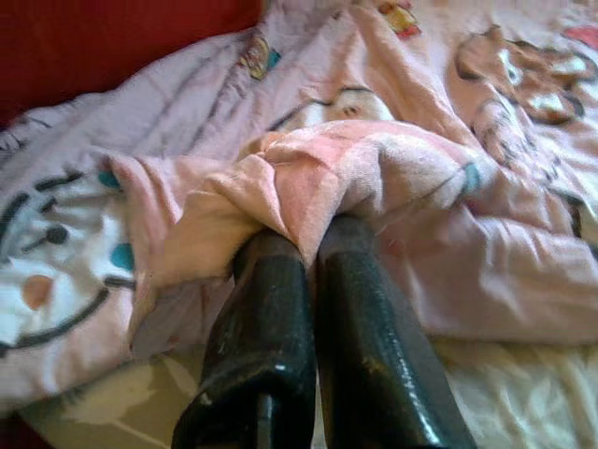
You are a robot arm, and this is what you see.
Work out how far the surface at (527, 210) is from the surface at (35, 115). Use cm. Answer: 48.6
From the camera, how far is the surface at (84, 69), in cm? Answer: 43.1
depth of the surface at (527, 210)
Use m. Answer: 0.289
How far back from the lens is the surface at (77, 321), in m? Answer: 0.298
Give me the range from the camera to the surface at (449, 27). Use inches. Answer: 23.9
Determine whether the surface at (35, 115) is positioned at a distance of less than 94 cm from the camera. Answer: yes
